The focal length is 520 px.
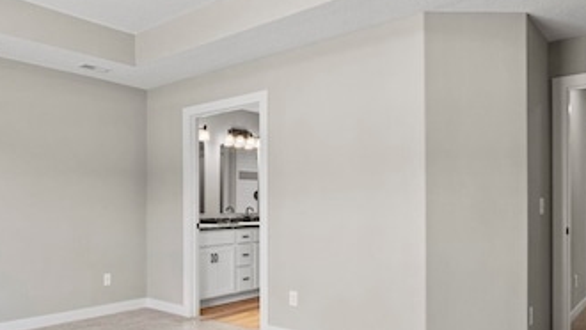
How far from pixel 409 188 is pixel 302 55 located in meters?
1.34

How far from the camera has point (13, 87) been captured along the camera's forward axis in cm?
416

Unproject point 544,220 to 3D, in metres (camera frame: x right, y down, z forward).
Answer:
(1.77, 0.42, 4.05)

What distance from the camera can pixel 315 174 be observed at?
4.05 meters

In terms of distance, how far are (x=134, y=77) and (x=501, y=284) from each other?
348cm

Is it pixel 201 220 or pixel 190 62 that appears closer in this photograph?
pixel 190 62

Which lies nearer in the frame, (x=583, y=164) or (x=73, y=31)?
(x=73, y=31)

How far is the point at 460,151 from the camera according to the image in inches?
142

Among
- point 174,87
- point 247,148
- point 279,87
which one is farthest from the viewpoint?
point 247,148

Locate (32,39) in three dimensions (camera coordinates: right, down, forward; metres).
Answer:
(-1.92, -0.92, 3.69)

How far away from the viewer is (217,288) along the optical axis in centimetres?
542

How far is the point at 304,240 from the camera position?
4067 mm

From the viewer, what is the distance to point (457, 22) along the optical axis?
3638 mm

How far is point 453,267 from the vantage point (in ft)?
11.6

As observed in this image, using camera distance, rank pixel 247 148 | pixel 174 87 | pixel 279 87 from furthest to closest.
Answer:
pixel 247 148 → pixel 174 87 → pixel 279 87

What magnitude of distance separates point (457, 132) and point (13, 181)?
135 inches

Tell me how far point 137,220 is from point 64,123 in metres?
1.24

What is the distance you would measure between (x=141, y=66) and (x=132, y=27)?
337mm

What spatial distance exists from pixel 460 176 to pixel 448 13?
3.44 feet

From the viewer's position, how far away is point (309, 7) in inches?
133

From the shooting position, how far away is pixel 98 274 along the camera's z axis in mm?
4745

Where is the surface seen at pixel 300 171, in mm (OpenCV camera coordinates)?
(44, 56, 4130)
